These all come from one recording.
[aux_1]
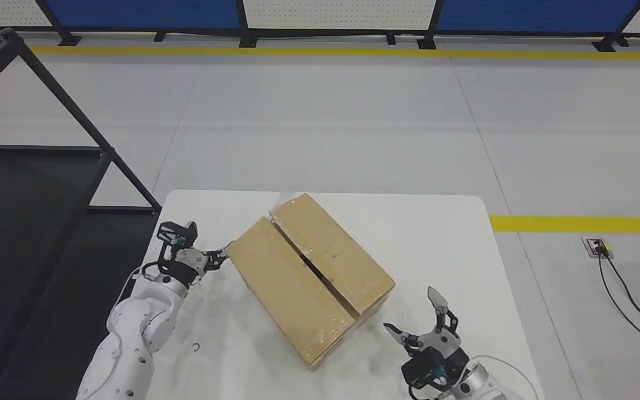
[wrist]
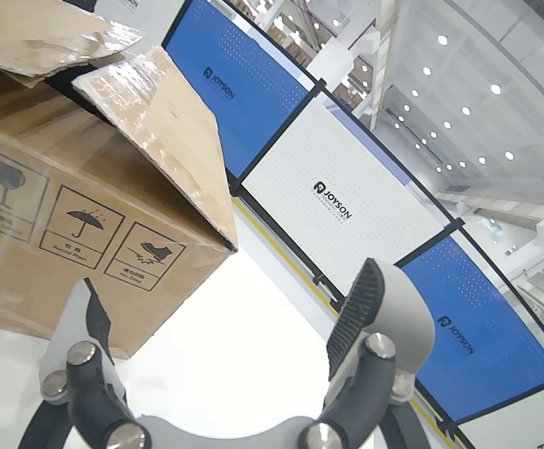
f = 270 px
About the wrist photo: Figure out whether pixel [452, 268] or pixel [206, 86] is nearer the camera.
pixel [452, 268]

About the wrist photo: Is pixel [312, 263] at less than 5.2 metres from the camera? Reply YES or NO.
YES

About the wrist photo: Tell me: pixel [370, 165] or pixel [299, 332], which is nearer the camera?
pixel [299, 332]

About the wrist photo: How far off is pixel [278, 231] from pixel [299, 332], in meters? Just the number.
2.18

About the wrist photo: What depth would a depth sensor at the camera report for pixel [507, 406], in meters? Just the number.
2.22

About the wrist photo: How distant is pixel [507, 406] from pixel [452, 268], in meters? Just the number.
1.29

